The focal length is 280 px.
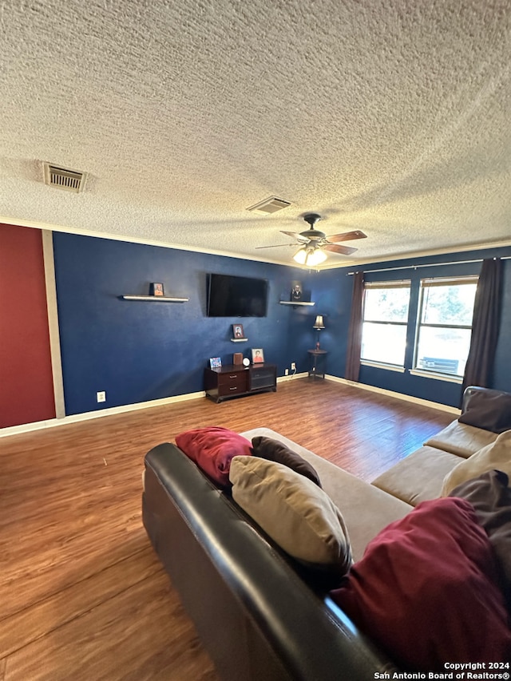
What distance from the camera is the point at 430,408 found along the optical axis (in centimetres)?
427

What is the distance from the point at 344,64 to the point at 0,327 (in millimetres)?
3728

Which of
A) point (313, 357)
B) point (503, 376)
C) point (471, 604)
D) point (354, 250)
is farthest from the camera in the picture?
point (313, 357)

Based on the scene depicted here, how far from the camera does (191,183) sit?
200 cm

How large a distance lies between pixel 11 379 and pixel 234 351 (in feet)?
9.76

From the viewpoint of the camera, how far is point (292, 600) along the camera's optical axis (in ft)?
2.34

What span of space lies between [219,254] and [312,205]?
232 centimetres

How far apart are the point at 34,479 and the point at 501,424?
392 cm

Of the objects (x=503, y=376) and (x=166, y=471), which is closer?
(x=166, y=471)

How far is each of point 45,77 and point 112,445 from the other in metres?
2.89

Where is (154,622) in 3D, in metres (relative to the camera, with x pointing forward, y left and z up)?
(1.32, 0.48, -1.34)

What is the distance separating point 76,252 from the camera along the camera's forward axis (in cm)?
332

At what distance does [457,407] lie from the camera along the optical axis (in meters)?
4.03

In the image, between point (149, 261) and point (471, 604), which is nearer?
point (471, 604)

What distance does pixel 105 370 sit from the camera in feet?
12.0

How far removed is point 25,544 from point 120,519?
1.75 feet

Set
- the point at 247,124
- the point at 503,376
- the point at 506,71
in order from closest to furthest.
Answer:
the point at 506,71 < the point at 247,124 < the point at 503,376

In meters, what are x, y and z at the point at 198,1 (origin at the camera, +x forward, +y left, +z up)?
(0.82, 0.17, 1.01)

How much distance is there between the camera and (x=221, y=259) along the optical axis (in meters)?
4.51

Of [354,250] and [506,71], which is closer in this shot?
[506,71]

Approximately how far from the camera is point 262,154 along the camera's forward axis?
1.62m

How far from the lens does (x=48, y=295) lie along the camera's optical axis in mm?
3178

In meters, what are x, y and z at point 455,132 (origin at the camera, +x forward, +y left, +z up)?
(1.40, -1.01, 1.05)
